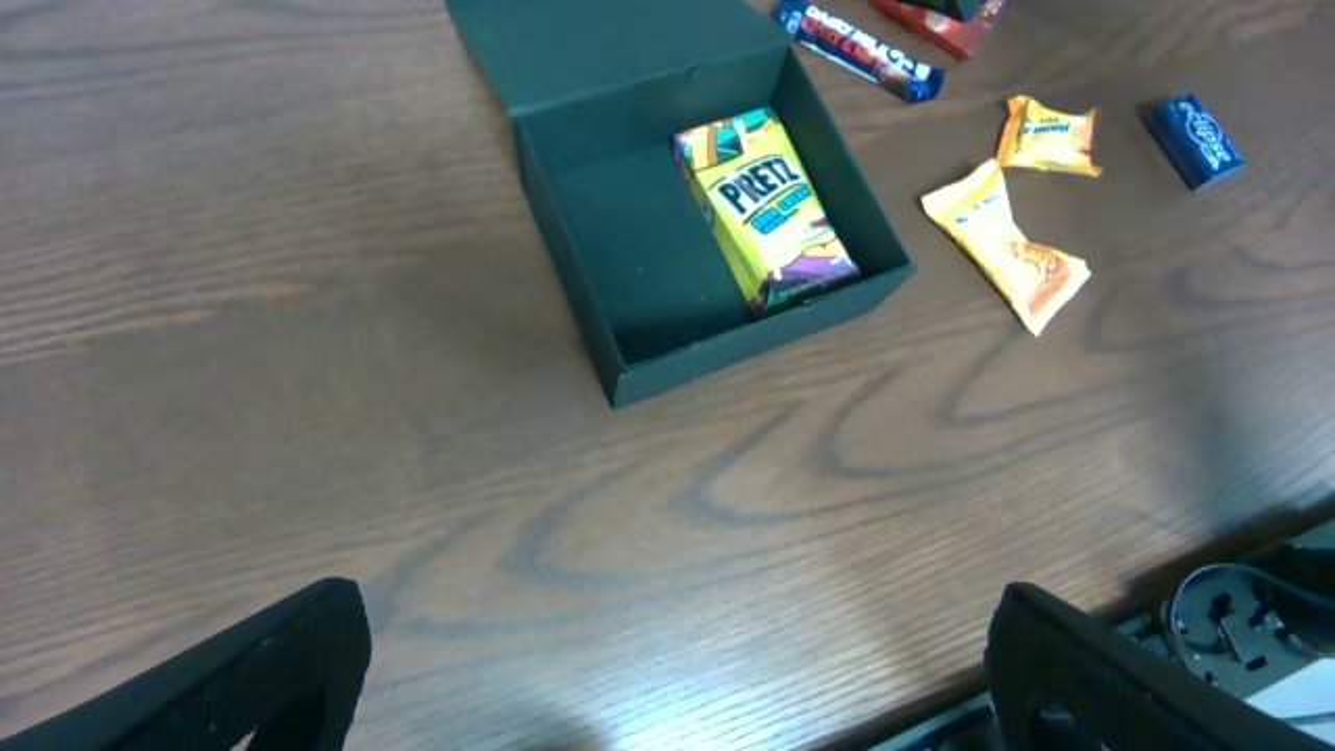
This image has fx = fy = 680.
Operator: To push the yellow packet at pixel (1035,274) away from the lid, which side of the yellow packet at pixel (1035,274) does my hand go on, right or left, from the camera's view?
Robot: left
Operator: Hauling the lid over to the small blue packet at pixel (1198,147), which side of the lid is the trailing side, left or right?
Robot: left
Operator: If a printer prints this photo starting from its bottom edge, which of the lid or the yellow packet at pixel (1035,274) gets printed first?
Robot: the yellow packet
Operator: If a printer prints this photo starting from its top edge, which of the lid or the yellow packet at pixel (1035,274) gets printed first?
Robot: the lid
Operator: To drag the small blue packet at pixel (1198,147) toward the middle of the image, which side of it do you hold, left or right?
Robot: left
